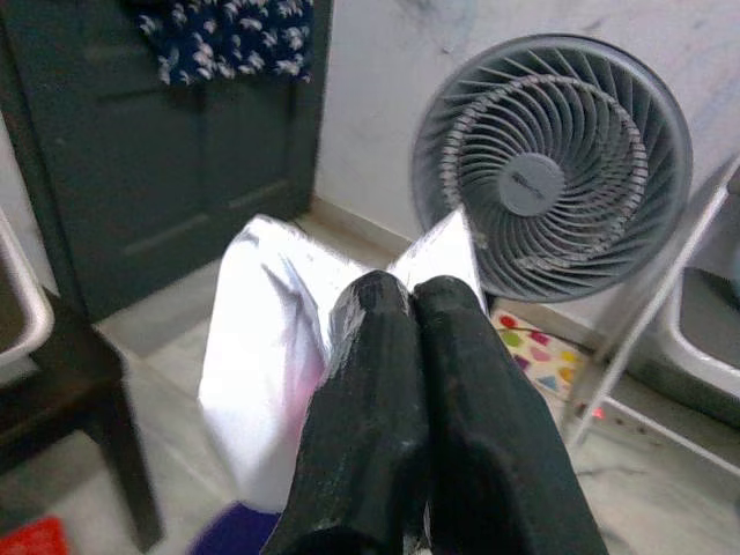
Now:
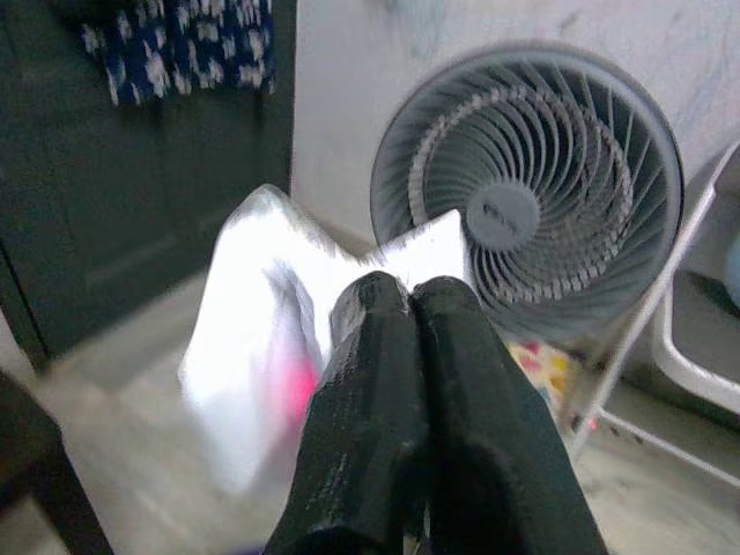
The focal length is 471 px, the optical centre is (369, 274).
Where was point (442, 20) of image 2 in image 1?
[472, 21]
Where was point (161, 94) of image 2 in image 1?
[208, 78]
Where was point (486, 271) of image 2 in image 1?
[513, 239]
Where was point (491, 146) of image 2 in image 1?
[522, 125]
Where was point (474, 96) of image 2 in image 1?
[505, 81]
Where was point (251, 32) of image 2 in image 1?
[290, 28]
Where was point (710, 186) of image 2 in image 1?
[722, 187]
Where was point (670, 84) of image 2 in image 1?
[688, 90]
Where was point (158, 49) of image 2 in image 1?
[208, 35]
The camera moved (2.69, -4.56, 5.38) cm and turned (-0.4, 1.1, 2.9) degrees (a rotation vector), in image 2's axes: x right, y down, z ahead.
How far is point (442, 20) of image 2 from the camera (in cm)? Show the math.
Match in image 1: (472, 21)
Lens distortion: small
Corrected for the turn = (472, 21) rotated by (0.4, -1.1, -2.9) degrees = (450, 13)
Parallax in x = 450 - 442 = 8 px, too small to triangulate
Estimated depth ~ 102.0 cm
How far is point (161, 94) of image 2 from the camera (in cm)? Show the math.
Match in image 1: (208, 78)
Lens distortion: small
Corrected for the turn = (208, 78) rotated by (0.4, -1.1, -2.9) degrees = (187, 81)
Parallax in x = 187 - 161 = 26 px
Pixels from centre = 187 - 369 = -182 px
Depth = (focal length * move right - pixels from centre * move ahead) / parallax = (471 * 2.69 - (-182) * 5.38) / 26 = (1266.99 - (-979.16)) / 26 = 2246.15 / 26 = 86.4 cm
